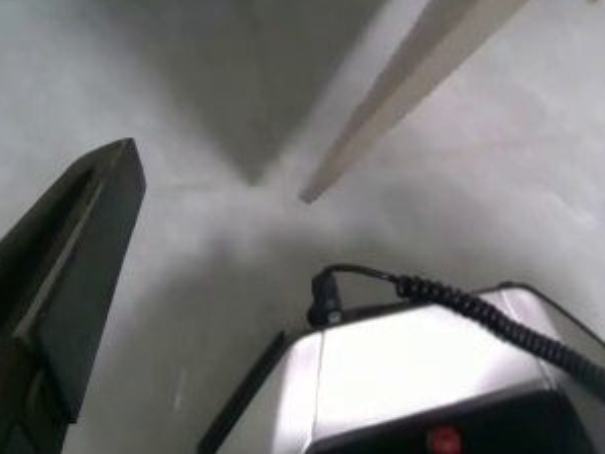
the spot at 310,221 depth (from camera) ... 826 millimeters
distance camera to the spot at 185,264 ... 787 millimeters
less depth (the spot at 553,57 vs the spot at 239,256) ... the spot at 239,256
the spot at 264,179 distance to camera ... 823 millimeters
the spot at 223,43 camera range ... 833 millimeters
